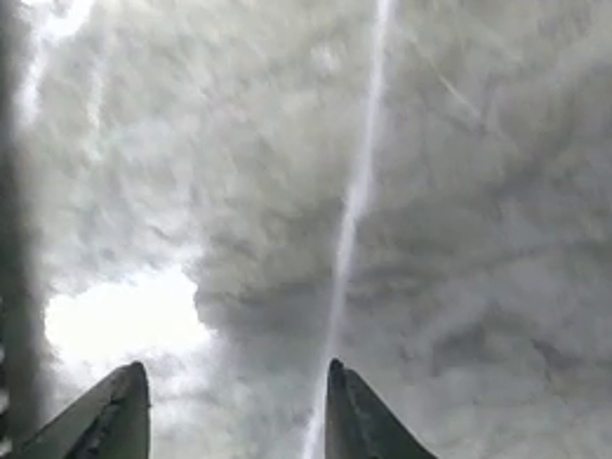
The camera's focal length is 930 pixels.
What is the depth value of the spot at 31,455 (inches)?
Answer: 4.1 in
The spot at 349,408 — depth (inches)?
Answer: 4.8 in
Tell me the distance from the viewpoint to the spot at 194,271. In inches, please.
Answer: 6.3 in
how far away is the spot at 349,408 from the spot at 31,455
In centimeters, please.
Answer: 4.2 cm
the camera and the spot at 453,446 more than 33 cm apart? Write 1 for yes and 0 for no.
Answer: 0
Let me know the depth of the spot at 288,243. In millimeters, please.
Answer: 157 mm
